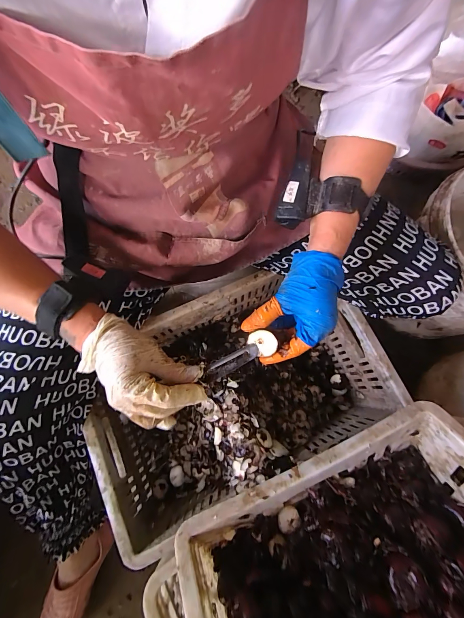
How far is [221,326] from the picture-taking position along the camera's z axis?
0.60m

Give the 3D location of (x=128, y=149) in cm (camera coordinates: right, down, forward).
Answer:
(-9.0, -13.9, 25.3)

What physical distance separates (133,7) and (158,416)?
0.31 meters

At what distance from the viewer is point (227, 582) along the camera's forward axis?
1.089 feet

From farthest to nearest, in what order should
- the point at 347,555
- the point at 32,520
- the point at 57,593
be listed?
1. the point at 57,593
2. the point at 32,520
3. the point at 347,555

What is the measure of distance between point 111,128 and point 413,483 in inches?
20.35

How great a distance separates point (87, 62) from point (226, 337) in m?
0.48

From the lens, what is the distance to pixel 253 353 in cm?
32.2

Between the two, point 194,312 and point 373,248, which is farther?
point 194,312

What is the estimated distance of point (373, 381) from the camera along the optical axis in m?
0.51

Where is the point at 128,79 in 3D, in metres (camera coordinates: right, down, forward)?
(-0.059, -0.130, 0.165)

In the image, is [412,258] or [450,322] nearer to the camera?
[412,258]

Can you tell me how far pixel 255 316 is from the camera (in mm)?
315

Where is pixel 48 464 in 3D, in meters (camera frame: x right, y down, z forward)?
(-0.269, 0.228, 0.428)

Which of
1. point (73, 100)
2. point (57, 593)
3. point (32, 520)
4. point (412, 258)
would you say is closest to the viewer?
point (73, 100)

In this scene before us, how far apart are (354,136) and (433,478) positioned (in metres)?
0.44

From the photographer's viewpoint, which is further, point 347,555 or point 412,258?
point 412,258

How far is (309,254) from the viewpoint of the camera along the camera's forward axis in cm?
30.1

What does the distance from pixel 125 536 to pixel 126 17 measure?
1.783 feet

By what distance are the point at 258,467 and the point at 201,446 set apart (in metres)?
0.13

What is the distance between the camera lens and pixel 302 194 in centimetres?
31.7

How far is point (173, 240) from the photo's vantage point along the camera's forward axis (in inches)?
14.61

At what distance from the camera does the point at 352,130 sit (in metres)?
0.29
